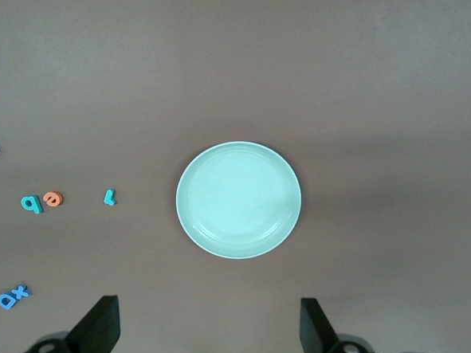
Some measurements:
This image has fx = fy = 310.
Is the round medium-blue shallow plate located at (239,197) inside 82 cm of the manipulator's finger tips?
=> yes
